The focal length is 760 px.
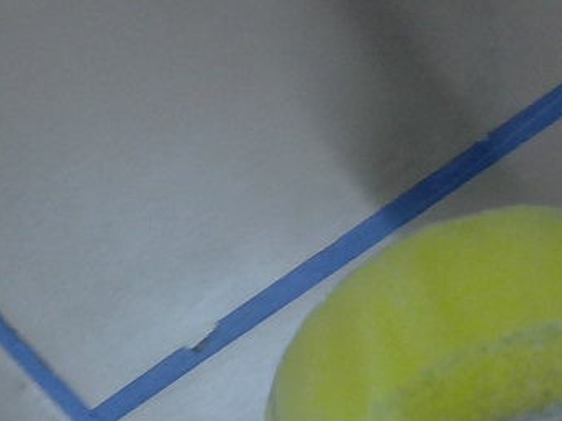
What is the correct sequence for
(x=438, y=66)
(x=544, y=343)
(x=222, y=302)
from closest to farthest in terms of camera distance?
(x=544, y=343), (x=438, y=66), (x=222, y=302)

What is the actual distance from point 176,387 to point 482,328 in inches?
8.02

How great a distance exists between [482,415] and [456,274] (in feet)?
0.083

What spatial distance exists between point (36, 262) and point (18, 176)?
0.110 feet

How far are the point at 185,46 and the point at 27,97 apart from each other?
5.9 centimetres

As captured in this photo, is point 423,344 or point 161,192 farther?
point 161,192

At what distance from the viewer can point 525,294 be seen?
117 millimetres

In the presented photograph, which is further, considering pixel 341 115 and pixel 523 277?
pixel 341 115

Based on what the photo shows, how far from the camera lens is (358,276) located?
0.495 ft

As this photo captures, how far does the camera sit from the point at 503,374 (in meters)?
0.110

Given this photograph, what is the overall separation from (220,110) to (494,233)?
0.148 m

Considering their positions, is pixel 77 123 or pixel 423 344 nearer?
pixel 423 344

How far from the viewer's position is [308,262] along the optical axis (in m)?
0.281

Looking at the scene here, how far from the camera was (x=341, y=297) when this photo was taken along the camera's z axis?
0.492 ft

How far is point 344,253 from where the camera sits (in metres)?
0.279

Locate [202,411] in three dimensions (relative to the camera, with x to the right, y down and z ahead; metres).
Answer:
(-0.031, 0.081, 0.299)

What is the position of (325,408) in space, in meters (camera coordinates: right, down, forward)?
(0.007, 0.033, 0.126)

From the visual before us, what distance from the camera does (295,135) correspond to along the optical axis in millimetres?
268

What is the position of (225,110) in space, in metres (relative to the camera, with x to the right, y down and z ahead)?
(-0.019, -0.034, 0.266)

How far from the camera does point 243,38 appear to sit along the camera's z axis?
0.852 feet

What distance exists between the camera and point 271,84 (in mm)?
263

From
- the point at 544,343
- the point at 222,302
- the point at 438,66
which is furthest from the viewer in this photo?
the point at 222,302
